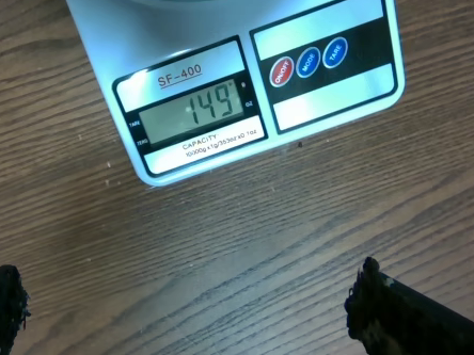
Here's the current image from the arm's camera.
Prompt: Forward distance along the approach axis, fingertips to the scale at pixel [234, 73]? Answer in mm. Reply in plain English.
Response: In the pointing direction, the distance still to close between the jaws and the scale at pixel [234, 73] is 109 millimetres.

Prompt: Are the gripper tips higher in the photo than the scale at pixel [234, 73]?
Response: No.

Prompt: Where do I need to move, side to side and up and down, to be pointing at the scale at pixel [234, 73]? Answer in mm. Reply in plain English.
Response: Getting the TCP in line with the scale at pixel [234, 73] takes 21 millimetres right and 36 millimetres up.

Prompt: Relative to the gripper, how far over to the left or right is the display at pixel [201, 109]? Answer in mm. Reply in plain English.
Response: With respect to the gripper tips, the lateral displacement of the display at pixel [201, 109] is 4 millimetres right.

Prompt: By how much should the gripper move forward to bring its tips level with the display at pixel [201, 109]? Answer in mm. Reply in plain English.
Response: Ignoring sideways offset, the display at pixel [201, 109] is ahead of the fingertips along the gripper's pointing direction by 105 millimetres.

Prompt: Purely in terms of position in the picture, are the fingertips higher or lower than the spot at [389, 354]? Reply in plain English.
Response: In the picture, the fingertips appear higher than the spot at [389, 354].

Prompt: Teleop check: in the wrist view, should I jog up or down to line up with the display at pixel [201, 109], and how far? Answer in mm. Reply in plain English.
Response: In the end effector frame, the vertical misalignment between the approach axis and the display at pixel [201, 109] is 18 millimetres up.

